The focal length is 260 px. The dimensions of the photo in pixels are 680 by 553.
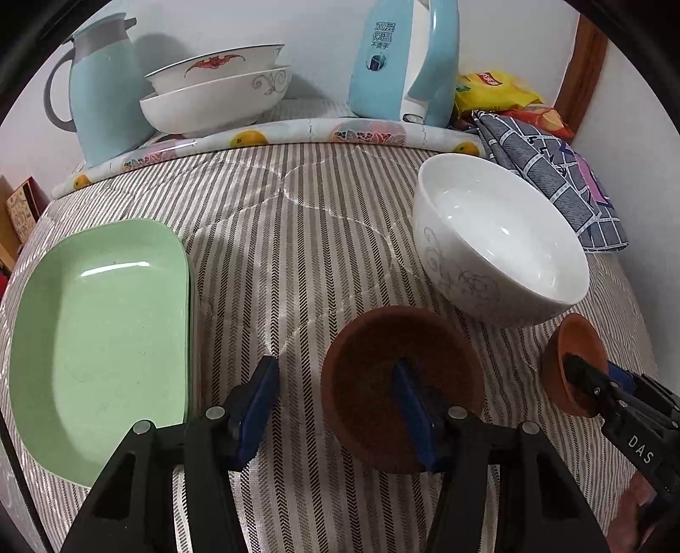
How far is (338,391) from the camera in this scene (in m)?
0.101

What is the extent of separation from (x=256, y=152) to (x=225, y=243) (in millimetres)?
127

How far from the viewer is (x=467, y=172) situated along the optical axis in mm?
151

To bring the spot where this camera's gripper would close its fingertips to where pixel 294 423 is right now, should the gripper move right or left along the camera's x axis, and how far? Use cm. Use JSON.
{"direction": "left", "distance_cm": 1.9}

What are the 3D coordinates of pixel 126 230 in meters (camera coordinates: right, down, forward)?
(-0.124, -0.039, 0.114)

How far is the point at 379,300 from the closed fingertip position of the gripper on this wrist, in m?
0.046

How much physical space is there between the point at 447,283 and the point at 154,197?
0.819 ft

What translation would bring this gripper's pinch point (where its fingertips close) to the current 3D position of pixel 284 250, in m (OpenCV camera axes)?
(-0.033, -0.064, 0.033)

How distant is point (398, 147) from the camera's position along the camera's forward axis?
0.252 meters

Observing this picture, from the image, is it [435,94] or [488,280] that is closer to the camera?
[488,280]

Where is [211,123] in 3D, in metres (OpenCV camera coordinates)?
(-0.129, -0.180, 0.206)

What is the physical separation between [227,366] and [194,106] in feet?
0.797

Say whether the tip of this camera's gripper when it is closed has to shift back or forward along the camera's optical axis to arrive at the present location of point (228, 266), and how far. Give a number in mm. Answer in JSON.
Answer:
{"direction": "forward", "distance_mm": 23}

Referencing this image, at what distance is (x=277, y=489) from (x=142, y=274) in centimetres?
13.7

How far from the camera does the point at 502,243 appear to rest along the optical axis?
0.161 m

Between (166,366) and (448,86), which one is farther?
(448,86)

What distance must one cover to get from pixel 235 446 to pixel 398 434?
70 millimetres

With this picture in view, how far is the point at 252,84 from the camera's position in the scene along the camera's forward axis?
18.3cm

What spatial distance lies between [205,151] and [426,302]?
0.259 meters

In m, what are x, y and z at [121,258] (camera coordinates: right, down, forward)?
(-0.135, -0.024, 0.122)

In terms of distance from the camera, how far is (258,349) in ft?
0.425

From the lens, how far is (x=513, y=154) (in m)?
0.200

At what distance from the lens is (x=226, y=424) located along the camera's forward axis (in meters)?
0.071

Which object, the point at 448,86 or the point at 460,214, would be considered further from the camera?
the point at 448,86

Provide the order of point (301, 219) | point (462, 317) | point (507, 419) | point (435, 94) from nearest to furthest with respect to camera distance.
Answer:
point (507, 419)
point (462, 317)
point (301, 219)
point (435, 94)

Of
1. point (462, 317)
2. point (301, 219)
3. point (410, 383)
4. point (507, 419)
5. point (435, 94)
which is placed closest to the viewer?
point (410, 383)

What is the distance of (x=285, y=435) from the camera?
0.109 meters
